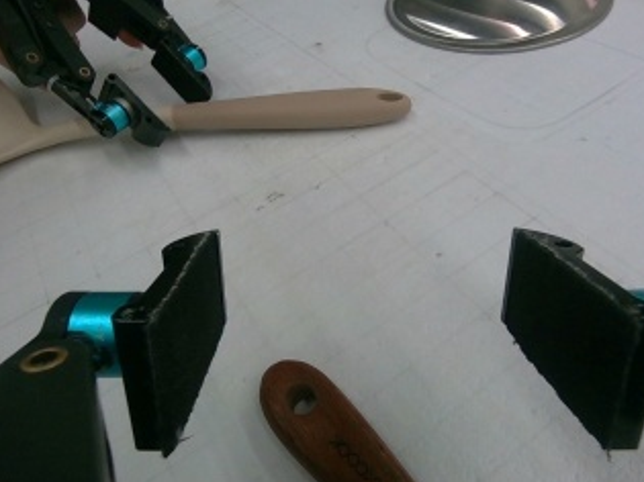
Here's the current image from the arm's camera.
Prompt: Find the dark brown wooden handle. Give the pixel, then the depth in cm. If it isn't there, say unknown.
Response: (336, 436), 13 centimeters

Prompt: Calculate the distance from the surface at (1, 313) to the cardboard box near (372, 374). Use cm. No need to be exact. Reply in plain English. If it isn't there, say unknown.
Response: unknown

